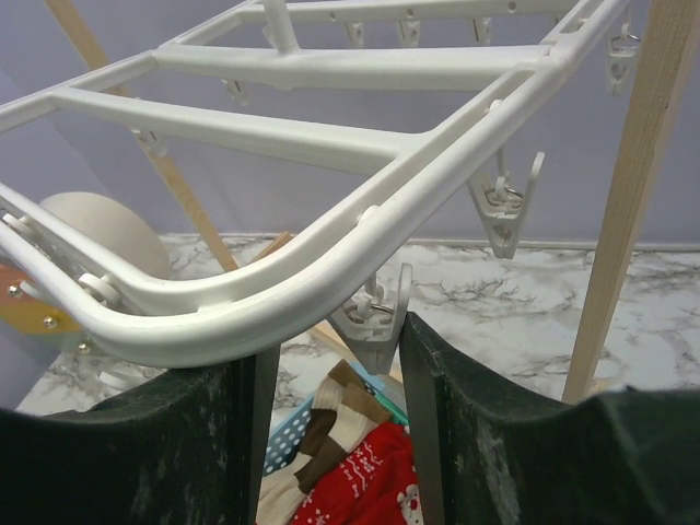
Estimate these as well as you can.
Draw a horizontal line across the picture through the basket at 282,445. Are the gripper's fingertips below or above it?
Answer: Above.
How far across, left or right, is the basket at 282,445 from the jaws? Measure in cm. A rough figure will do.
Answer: Left by 8 cm.
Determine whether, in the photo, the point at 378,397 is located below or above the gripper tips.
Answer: Below.
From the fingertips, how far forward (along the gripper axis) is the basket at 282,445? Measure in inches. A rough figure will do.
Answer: Approximately 3 in.
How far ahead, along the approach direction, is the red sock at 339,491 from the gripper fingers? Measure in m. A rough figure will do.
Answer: Approximately 0.03 m.
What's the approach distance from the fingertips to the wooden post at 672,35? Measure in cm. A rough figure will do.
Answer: Approximately 5 cm.
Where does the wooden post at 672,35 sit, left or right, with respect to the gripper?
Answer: Right.
